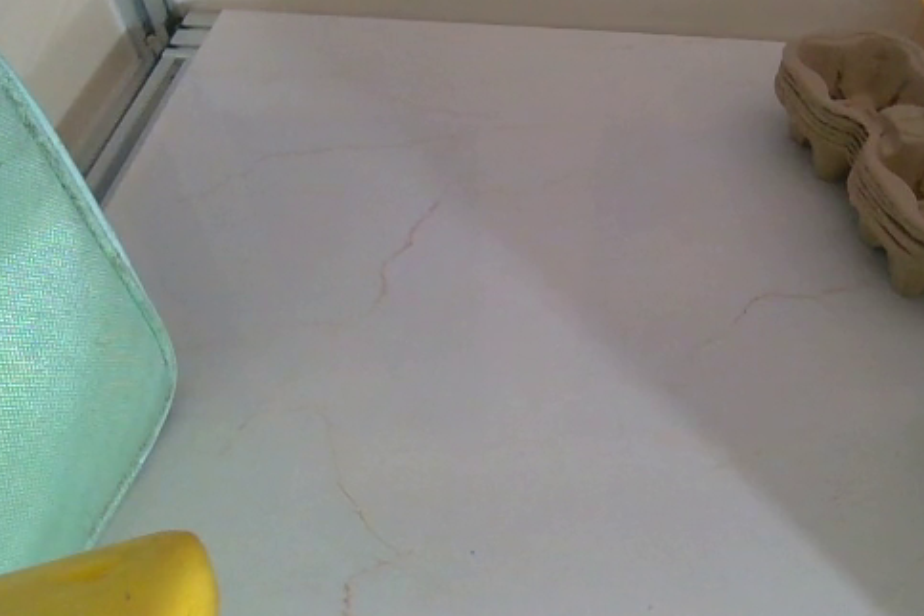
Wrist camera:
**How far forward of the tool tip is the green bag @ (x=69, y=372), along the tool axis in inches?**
7 inches

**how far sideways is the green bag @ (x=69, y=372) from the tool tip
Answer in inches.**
left by 8 inches

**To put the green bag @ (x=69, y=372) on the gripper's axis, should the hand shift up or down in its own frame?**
down

